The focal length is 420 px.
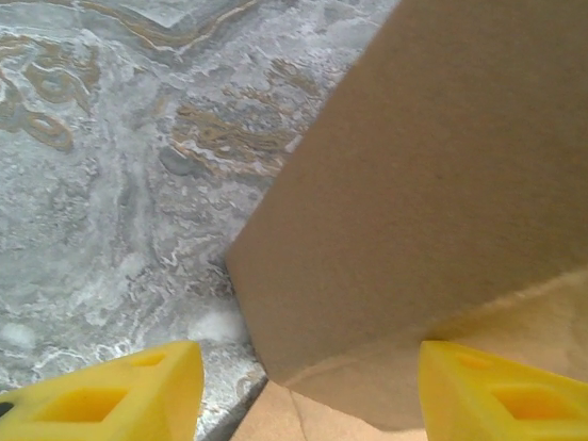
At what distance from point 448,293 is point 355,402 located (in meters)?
0.093

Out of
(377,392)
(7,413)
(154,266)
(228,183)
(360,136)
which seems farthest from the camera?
(228,183)

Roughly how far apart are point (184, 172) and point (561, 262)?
0.149 m

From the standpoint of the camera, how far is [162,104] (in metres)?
0.183

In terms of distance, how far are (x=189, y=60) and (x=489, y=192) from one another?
0.552 feet

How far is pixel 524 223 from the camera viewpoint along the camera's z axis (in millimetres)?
65

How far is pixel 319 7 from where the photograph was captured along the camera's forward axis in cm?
25.9

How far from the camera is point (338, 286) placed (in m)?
0.109

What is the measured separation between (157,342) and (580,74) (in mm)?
147

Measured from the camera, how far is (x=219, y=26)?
0.213 m

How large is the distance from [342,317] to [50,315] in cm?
9.7

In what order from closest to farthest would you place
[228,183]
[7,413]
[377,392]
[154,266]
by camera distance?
[7,413], [377,392], [154,266], [228,183]

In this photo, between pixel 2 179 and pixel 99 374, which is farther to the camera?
pixel 2 179

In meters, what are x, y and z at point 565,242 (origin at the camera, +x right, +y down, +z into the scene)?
(0.040, 0.003, 0.061)

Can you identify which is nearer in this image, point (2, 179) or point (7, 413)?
point (7, 413)

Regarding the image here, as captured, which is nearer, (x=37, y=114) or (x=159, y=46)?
(x=37, y=114)

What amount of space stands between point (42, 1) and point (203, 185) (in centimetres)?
9.9

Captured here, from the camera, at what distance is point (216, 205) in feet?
0.597

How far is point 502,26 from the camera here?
6.2 cm

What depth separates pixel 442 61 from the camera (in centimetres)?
7.1

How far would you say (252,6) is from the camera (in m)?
0.229

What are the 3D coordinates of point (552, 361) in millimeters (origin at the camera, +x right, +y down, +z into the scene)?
(55, 30, 87)

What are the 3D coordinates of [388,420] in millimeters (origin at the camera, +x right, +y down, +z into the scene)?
(38, 81, 170)
